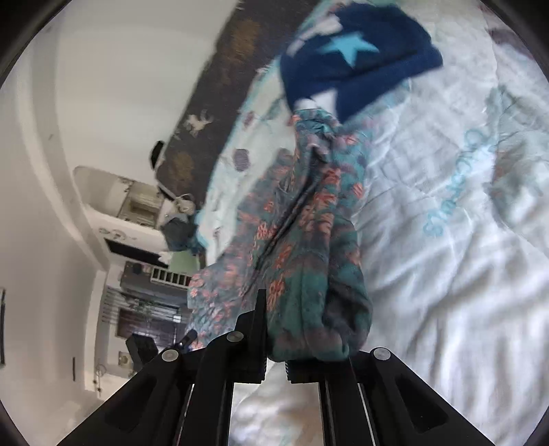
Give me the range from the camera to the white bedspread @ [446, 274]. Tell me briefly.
Depth: 0.085 m.

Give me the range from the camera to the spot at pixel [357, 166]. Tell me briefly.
Depth: 0.141 m.

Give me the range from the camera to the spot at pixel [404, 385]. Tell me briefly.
Depth: 0.048 m.

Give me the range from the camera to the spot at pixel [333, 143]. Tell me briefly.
Depth: 0.145 m.

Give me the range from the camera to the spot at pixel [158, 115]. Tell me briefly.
Depth: 1.130 m.

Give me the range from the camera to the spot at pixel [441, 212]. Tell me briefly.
Depth: 0.097 m.

